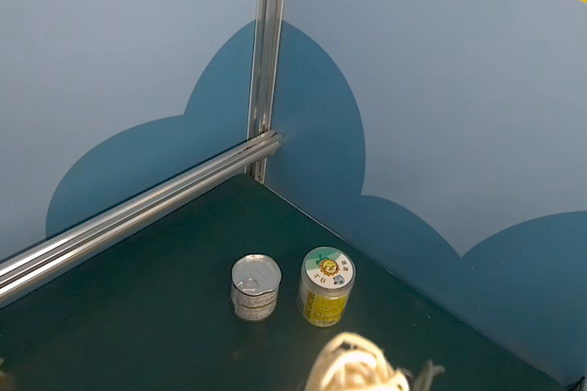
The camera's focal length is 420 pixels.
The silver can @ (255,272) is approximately 6.7 cm in width.
